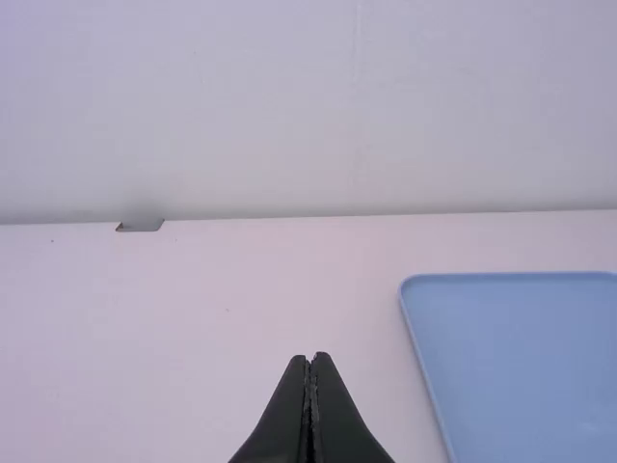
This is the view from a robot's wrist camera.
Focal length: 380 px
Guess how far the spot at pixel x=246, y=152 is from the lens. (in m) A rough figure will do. 0.55
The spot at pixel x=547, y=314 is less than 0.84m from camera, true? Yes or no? Yes
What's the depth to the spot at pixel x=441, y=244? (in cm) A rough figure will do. 50
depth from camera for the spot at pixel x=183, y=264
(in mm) 474
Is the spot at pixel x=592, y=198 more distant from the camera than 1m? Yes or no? No
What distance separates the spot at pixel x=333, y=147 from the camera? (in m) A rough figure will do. 0.55
